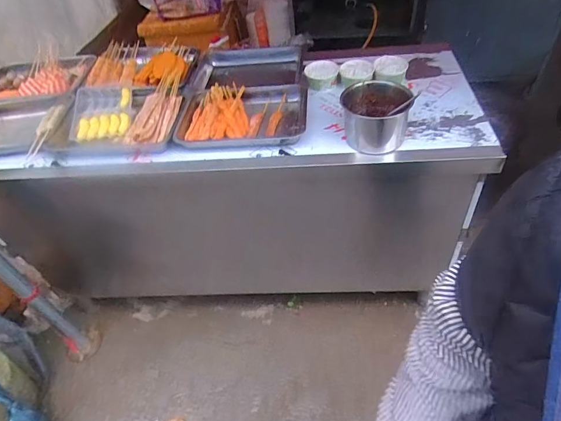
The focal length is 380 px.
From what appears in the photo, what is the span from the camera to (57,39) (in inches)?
83.71

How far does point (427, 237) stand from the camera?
3.996 ft

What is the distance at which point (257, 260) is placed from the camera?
4.488 feet

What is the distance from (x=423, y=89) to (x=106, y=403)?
1.569 meters

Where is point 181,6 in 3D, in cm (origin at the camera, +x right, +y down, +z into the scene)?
(-64.2, -133.7, 249.7)

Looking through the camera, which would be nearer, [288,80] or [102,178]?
[102,178]

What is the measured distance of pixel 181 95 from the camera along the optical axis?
1.182m

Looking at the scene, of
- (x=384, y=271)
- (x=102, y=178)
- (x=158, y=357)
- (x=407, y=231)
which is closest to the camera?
(x=102, y=178)

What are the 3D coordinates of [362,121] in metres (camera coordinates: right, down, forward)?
(0.193, -0.210, 0.878)

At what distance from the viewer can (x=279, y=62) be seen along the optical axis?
4.630 feet

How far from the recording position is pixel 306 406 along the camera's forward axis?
4.354 ft

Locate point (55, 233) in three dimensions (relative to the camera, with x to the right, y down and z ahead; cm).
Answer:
(-88.2, 8.8, 156.9)

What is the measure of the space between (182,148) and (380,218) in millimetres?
614

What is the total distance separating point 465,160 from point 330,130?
36.5 centimetres

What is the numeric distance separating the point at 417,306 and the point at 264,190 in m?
0.873

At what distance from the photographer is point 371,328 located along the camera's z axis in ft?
5.050

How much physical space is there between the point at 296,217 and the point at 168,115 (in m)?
0.477

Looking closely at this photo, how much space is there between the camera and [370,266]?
135.5cm

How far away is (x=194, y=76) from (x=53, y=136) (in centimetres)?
54.2

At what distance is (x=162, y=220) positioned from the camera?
1.198m

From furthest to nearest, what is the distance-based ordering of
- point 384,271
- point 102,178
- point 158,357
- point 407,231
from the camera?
point 158,357 > point 384,271 > point 407,231 > point 102,178

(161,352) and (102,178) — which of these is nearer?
(102,178)

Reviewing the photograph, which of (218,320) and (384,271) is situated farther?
(218,320)
